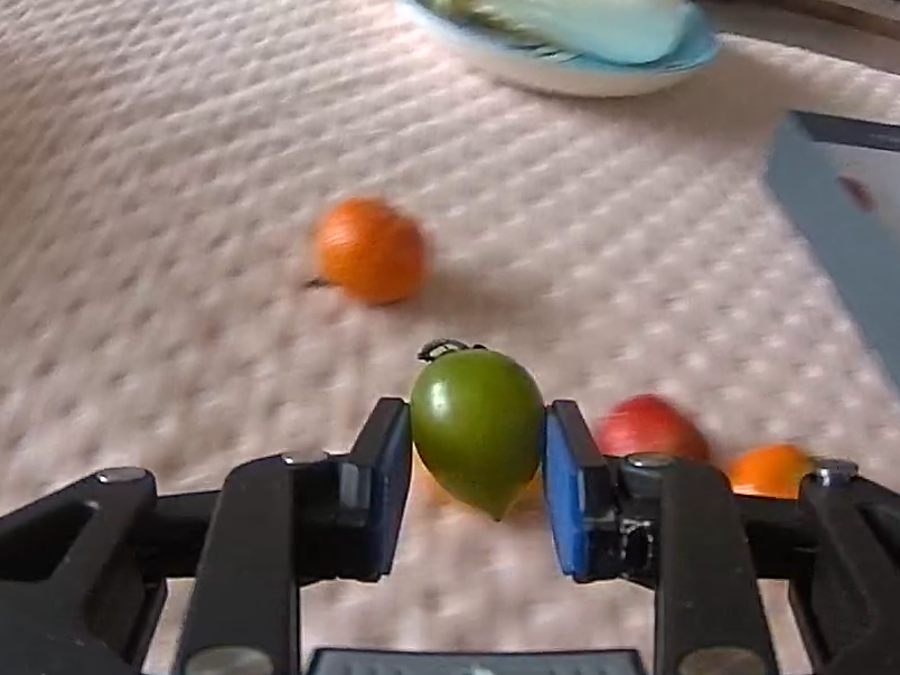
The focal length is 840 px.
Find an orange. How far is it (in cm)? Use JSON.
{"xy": [371, 247], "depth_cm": 28.2}
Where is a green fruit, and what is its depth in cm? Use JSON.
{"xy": [477, 404], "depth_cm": 14.7}
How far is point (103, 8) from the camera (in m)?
0.46
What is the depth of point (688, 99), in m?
0.49
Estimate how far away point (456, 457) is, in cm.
14.5
